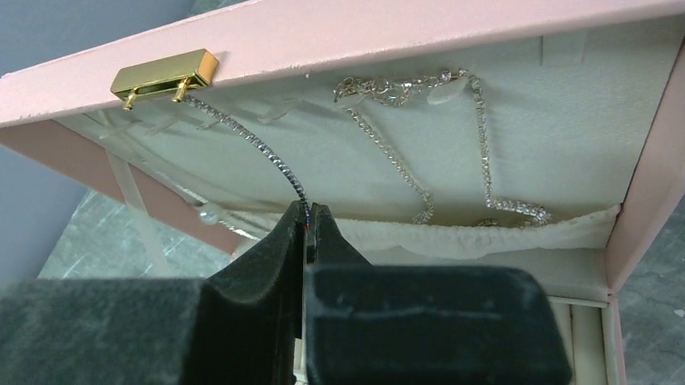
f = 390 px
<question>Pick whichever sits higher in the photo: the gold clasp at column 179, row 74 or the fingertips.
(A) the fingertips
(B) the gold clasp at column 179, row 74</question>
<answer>B</answer>
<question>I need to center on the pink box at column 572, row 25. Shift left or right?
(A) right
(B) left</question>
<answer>A</answer>
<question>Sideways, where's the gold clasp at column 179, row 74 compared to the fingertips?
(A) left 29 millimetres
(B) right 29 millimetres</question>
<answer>A</answer>
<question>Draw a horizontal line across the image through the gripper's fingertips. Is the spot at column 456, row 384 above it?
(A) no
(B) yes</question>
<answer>A</answer>
